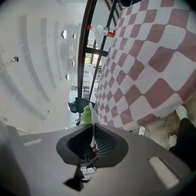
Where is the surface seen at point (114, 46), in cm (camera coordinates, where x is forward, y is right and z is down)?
(38.4, 14.6, -43.4)

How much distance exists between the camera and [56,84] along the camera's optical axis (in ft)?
14.012

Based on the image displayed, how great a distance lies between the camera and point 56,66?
12.637ft

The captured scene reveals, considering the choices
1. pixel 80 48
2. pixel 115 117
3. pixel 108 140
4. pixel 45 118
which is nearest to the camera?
pixel 108 140

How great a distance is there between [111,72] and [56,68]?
563.4cm

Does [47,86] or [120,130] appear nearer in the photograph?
[120,130]

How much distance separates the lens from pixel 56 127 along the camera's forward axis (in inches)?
135.05

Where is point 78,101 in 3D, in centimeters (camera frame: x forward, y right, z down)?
(101.0, -35.6, 6.0)

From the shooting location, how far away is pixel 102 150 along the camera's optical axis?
0.266 ft

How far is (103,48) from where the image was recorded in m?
0.555

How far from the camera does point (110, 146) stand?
6.6cm

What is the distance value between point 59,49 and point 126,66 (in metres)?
5.949

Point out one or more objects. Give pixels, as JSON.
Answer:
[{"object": "green stem", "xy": [86, 115]}]

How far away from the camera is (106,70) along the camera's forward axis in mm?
558

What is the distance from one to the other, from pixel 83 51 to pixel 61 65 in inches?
223.59

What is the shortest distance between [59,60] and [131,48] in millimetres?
6020

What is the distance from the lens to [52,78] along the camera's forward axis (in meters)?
3.818

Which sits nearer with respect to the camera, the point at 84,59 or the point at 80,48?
the point at 80,48
